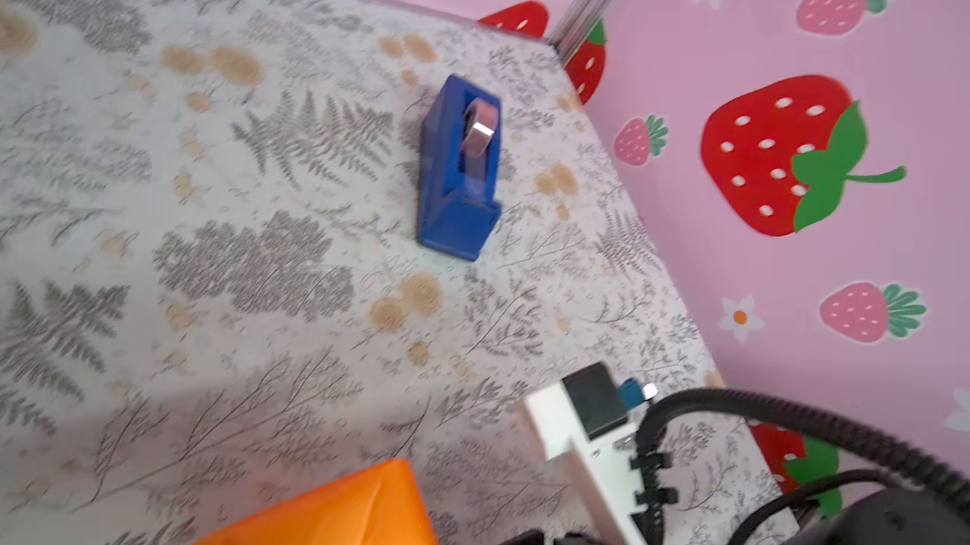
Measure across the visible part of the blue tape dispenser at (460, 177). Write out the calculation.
True size ≈ 15.7 cm
Edges: (458, 257), (463, 78)
Apparent size = √((463 − 458)² + (257 − 78)²) = 179 px
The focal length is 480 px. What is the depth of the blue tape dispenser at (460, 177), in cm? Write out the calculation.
Depth = focal length × true size ÷ apparent size = 480 × 15.7 ÷ 179 = 42.1 cm
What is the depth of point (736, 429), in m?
0.572
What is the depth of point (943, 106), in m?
0.451
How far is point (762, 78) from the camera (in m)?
0.561
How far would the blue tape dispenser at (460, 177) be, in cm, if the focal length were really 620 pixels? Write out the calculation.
Depth = focal length × true size ÷ apparent size = 620 × 15.7 ÷ 179 = 54.4 cm
